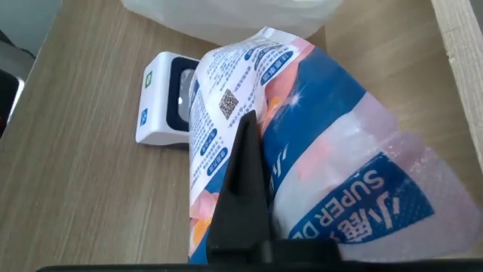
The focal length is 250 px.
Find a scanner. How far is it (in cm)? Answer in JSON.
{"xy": [163, 102], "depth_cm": 24.3}
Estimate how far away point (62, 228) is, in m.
0.200
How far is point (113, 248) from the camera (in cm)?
21.8
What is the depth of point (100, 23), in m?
0.261
